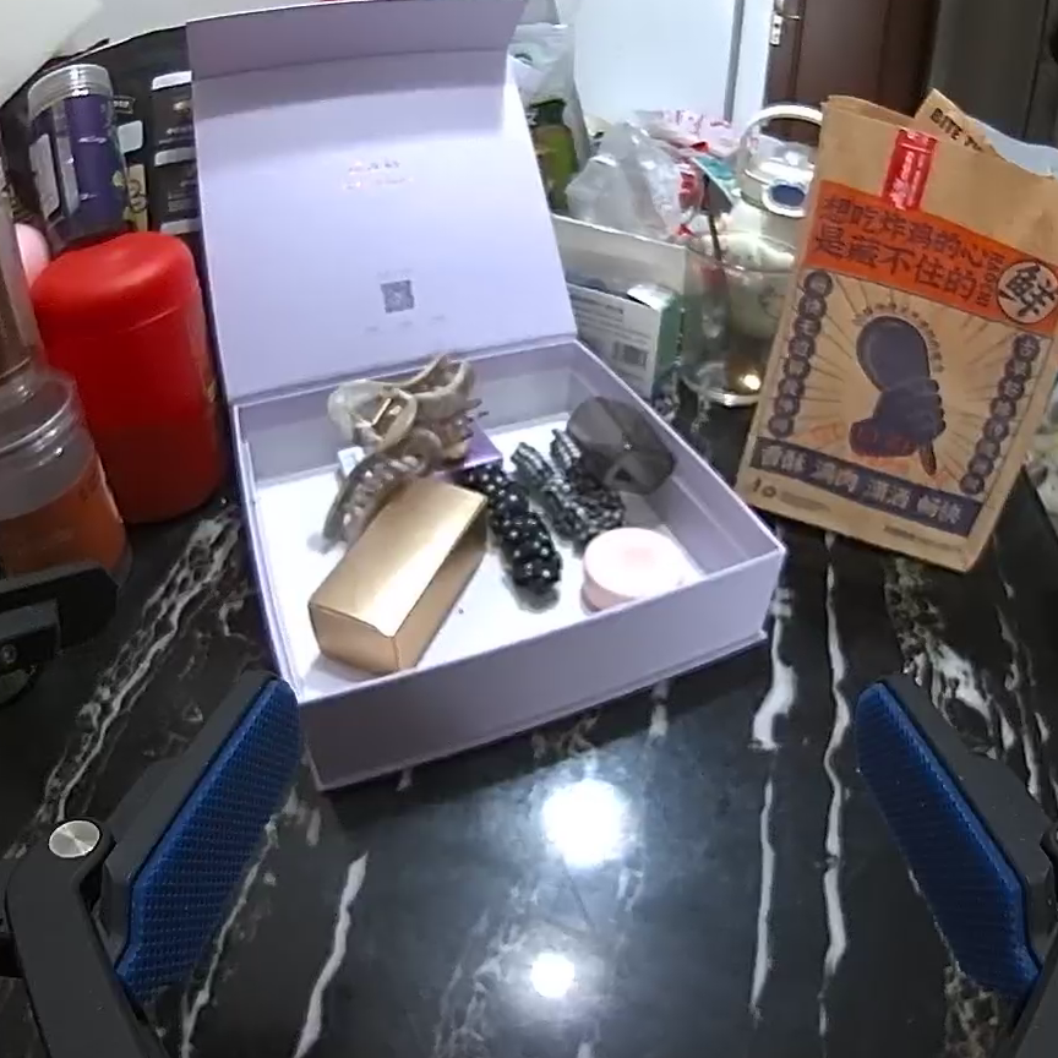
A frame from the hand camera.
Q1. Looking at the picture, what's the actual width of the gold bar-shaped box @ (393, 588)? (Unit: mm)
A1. I'd say 55 millimeters.

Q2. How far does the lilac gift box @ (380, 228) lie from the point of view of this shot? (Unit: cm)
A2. About 44 centimeters.

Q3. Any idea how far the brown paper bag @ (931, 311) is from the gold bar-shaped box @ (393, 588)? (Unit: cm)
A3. 29 centimeters or so.

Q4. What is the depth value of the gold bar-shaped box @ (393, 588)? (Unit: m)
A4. About 0.32 meters.

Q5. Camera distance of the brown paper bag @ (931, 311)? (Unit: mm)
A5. Approximately 344 millimeters.

